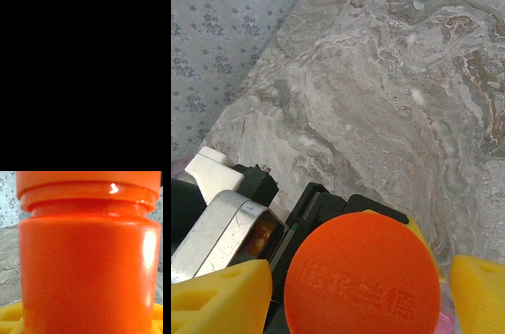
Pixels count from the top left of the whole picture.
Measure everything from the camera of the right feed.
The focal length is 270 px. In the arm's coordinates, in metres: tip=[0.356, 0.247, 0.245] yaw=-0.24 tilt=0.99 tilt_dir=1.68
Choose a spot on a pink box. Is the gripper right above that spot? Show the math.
Pink box: pixel (444, 321)
Where the gripper would land: (360, 270)
Error right in the picture: about -0.020 m (measured parallel to the ground, though from here the point appears right of the landing spot)
Error up in the picture: about -0.028 m
Picture right, in the arm's axes = (cos(yaw), sin(yaw)) = (cos(-0.24), sin(-0.24)) = (0.971, -0.238)
Picture up, in the arm's axes = (-sin(yaw), cos(yaw)) = (0.238, 0.971)
Move = error right * picture right + error up * picture up = -0.020 * (0.971, -0.238) + (-0.028) * (0.238, 0.971) = (-0.026, -0.022) m
Target = tip + move = (0.356, 0.247) + (-0.026, -0.022) = (0.330, 0.225) m
Distance to move = sqrt((-0.026)^2 + (-0.022)^2) = 0.034 m
Lined up (within 0.02 m)? 0.034 >= 0.02, so no
